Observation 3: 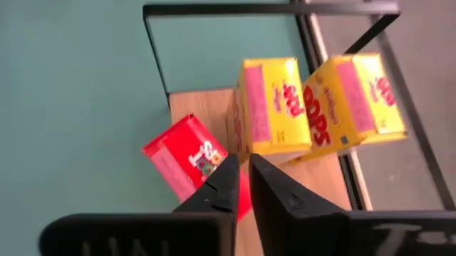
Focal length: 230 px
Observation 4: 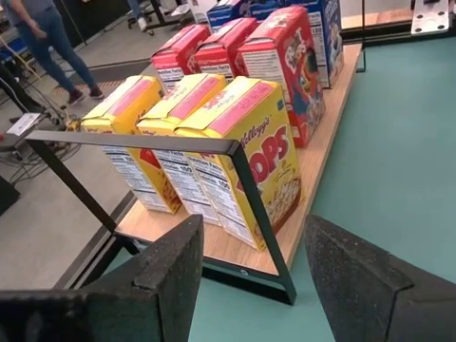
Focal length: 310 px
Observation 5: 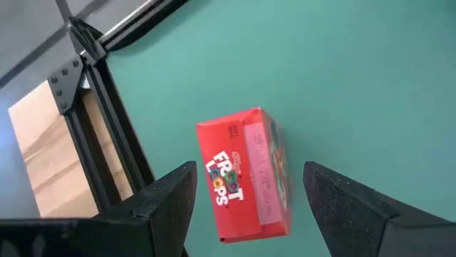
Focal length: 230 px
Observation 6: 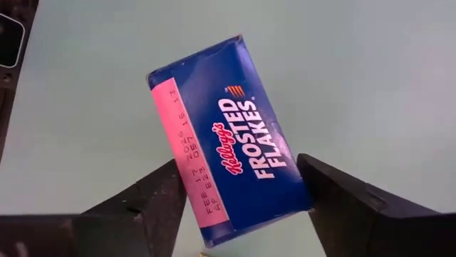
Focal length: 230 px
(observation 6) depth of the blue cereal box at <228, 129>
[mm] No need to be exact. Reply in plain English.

81 millimetres or so.

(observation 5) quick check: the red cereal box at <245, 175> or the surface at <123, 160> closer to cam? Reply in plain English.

Looks like the red cereal box at <245, 175>.

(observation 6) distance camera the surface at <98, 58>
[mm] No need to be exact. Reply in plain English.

Roughly 214 millimetres from the viewpoint.

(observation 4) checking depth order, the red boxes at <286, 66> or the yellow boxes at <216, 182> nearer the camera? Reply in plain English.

That's the yellow boxes.

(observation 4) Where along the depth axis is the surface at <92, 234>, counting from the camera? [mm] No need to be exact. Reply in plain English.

Depth: 1709 millimetres.

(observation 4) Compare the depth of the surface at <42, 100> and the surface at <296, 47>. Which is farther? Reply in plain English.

I'd go with the surface at <42, 100>.

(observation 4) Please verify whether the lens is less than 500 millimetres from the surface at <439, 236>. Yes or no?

yes

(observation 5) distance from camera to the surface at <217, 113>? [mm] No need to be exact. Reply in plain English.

Maybe 266 millimetres.

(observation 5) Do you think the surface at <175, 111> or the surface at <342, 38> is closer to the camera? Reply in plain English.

The surface at <342, 38> is nearer the lens.

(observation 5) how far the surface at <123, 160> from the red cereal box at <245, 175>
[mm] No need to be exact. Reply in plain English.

I get 196 millimetres.

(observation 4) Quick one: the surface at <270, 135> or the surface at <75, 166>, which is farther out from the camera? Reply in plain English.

The surface at <75, 166> is further.

